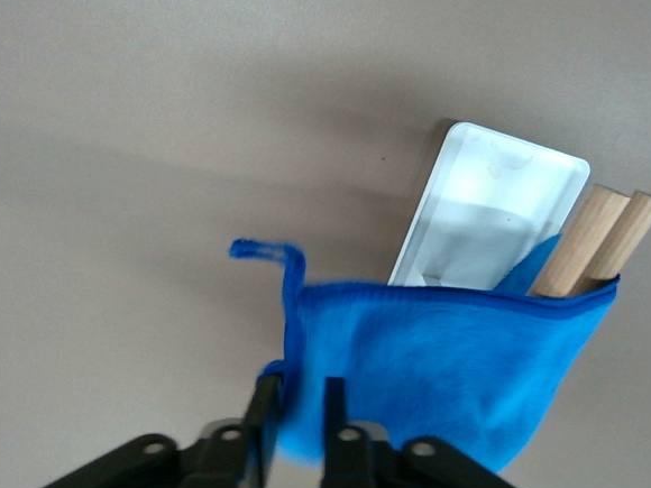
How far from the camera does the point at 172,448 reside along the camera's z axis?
11.0 cm

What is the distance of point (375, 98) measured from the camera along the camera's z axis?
0.30 meters

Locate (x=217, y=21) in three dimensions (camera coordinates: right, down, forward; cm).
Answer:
(-6.9, -14.2, 28.1)

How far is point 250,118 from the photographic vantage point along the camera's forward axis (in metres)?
0.30

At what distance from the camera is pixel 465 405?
0.614 ft

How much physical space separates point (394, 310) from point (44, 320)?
1.082ft

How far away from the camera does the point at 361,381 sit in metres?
0.17

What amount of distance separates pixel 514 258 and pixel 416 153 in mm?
117

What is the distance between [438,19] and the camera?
0.924 feet

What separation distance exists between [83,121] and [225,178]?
103mm

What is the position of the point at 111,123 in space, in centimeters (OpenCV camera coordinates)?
(-14.9, -8.3, 30.3)

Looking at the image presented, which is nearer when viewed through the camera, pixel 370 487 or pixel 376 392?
pixel 370 487

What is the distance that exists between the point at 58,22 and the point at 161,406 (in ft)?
1.04

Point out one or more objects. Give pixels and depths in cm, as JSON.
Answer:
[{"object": "towel", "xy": [437, 369], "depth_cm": 17.8}]

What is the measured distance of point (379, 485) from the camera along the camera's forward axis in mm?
105

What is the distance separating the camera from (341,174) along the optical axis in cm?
31.9

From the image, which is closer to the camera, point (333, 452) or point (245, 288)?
point (333, 452)

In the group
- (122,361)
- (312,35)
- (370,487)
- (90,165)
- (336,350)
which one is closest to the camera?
(370,487)
